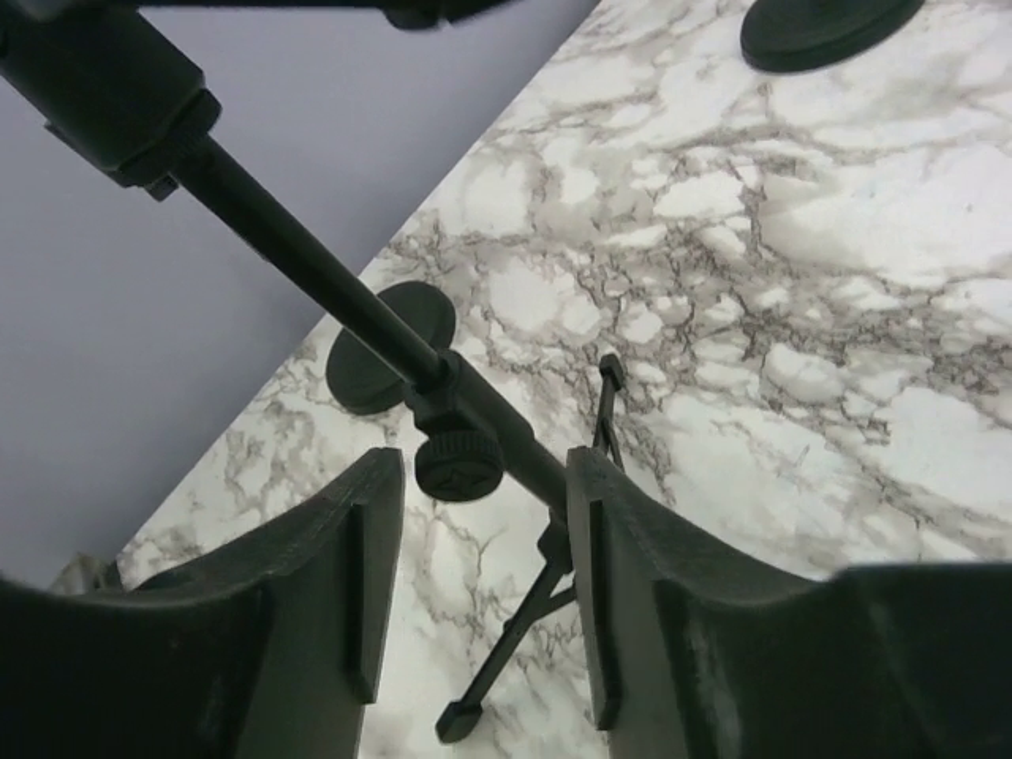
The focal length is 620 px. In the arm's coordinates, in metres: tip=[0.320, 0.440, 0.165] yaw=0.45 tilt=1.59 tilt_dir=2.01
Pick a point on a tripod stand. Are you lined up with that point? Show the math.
Tripod stand: at (120, 95)
Going straight down, the gripper lands at: (484, 465)
Gap right in the picture ≈ -0.006 m
Gap up in the picture ≈ 0.014 m
Picture right, in the arm's axes = (cos(yaw), sin(yaw)) = (cos(0.45), sin(0.45)) = (0.900, 0.435)
Picture up, in the arm's axes = (-sin(yaw), cos(yaw)) = (-0.435, 0.900)
Move = gap right × picture right + gap up × picture up = -0.006 × (0.900, 0.435) + 0.014 × (-0.435, 0.900) = (-0.011, 0.010) m
Target = tip + move = (0.320, 0.440) + (-0.011, 0.010) = (0.309, 0.450) m
Distance to move = √((-0.011)² + 0.010²) = 0.015 m
Lined up (within 0.02 m)? 0.015 < 0.02, so yes
